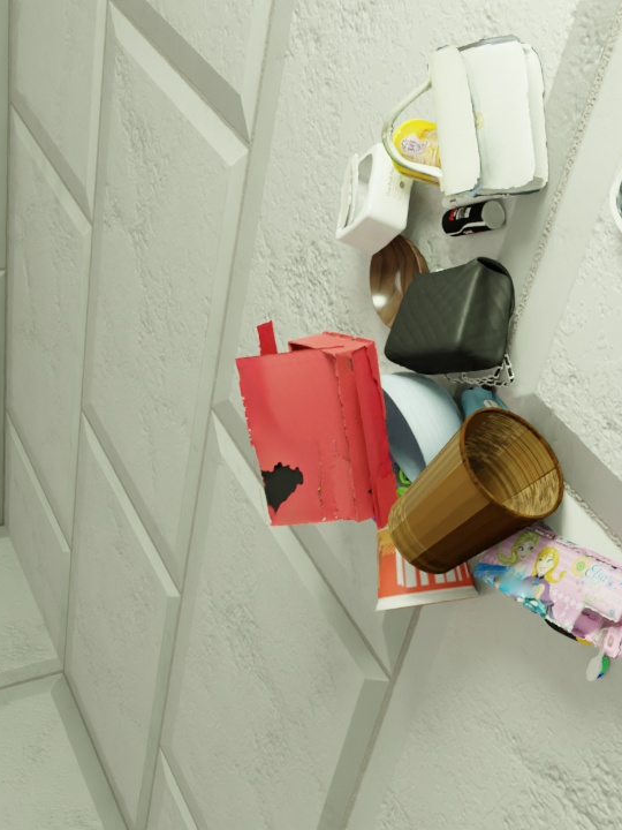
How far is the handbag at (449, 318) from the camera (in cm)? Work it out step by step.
Edge pixels: (390, 326), (511, 326)
Actual size ≈ 13.6 cm
Apparent size = 511 - 390 = 121 px
Focal length ≈ 1060 px
Distance = focal length * actual size / apparent size = 1060 * 13.6 / 121 = 119.1 cm
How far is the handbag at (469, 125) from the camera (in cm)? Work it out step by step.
Edge pixels: (466, 44), (466, 203)
Actual size ≈ 16.1 cm
Apparent size = 203 - 44 = 159 px
Distance = focal length * actual size / apparent size = 1060 * 16.1 / 159 = 107.3 cm
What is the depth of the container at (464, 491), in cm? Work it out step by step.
Edge pixels: (390, 536), (551, 447)
Actual size ≈ 20.0 cm
Apparent size = sqrt((551 - 390)^2 + (536 - 447)^2) = 184 px
Distance = focal length * actual size / apparent size = 1060 * 20.0 / 184 = 115.2 cm
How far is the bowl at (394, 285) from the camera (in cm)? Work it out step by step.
Edge pixels: (416, 246), (373, 308)
Actual size ≈ 9.2 cm
Apparent size = sqrt((416 - 373)^2 + (308 - 246)^2) = 75 px
Distance = focal length * actual size / apparent size = 1060 * 9.2 / 75 = 130.0 cm
